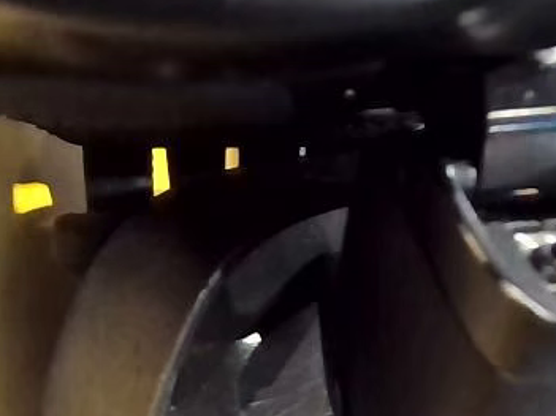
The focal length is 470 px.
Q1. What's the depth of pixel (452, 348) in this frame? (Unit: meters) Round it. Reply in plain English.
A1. The depth of pixel (452, 348) is 0.06 m.

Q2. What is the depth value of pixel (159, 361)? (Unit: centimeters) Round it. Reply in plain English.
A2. In this image, the depth of pixel (159, 361) is roughly 7 cm.

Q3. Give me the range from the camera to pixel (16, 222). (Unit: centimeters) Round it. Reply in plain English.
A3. The camera sees pixel (16, 222) at a depth of 11 cm.

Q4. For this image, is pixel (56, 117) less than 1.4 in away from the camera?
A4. no

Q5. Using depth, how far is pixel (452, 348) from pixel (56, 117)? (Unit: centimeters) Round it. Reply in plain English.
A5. Going straight from pixel (452, 348) to pixel (56, 117) covers 6 cm.

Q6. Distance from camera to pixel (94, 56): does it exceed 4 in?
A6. no

